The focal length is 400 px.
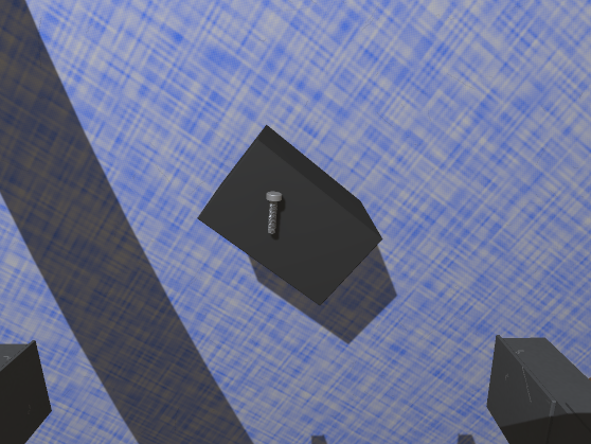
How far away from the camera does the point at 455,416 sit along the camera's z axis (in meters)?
0.426

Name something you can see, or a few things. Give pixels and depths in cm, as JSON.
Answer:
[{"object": "bolt", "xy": [272, 209], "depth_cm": 24.5}, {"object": "box", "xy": [303, 217], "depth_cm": 25.4}]

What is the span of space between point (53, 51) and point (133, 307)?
22.5cm

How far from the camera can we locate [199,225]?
0.351 meters

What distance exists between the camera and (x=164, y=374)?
404 millimetres

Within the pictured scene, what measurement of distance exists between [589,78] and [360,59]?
0.183 metres

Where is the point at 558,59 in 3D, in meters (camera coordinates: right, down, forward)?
(0.205, -0.126, 0.309)

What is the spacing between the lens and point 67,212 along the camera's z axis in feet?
1.136

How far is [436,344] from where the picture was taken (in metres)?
0.395

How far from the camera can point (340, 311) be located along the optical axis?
1.251 ft

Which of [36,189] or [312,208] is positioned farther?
[36,189]

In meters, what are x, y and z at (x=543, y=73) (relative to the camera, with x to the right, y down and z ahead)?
(0.196, -0.117, 0.312)

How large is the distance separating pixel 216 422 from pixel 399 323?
22.1 centimetres

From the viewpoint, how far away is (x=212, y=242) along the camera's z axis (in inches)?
14.04

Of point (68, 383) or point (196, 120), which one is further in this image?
point (68, 383)

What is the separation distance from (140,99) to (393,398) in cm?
37.5

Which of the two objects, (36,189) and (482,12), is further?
(36,189)

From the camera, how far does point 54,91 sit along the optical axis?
0.314 metres
